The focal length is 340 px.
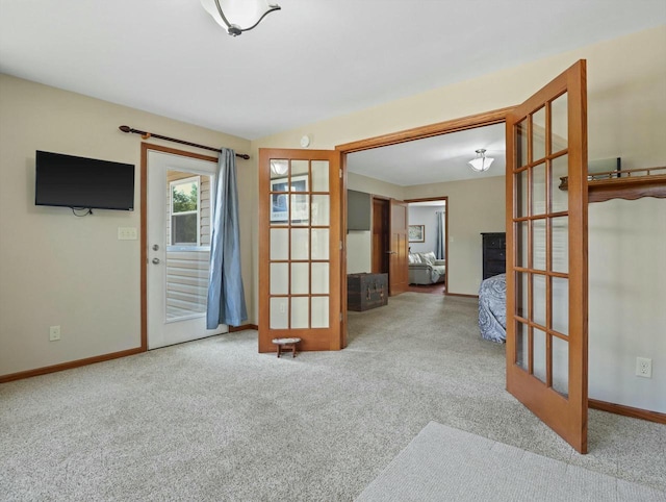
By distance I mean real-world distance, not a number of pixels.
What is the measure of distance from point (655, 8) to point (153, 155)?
3.99m

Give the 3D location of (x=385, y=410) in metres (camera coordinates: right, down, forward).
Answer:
(0.34, 1.03, 2.20)

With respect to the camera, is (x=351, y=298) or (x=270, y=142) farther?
(x=351, y=298)

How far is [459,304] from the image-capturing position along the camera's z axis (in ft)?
20.2

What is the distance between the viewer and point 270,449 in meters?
1.78

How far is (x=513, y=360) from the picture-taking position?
7.88 ft

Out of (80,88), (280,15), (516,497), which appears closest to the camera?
(516,497)

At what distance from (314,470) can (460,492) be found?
648 millimetres

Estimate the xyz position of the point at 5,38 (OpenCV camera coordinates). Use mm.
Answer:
(-2106, -1370, 2207)

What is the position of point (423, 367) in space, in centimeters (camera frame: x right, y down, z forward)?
(79, 102, 300)

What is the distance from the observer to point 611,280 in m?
2.16

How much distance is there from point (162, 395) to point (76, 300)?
1.36m

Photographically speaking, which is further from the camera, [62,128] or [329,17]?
[62,128]

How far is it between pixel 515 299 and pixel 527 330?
23 centimetres

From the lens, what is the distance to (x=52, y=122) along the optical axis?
2.89 m

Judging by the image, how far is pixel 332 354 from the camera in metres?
3.37

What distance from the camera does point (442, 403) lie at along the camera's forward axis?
2.30 meters

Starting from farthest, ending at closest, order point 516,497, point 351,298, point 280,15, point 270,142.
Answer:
point 351,298 > point 270,142 > point 280,15 > point 516,497

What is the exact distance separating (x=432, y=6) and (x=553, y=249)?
154 cm

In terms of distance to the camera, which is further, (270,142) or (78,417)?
(270,142)

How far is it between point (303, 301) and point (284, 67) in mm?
2167

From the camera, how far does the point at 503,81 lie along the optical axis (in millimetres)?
2580

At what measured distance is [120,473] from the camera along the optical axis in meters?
1.59
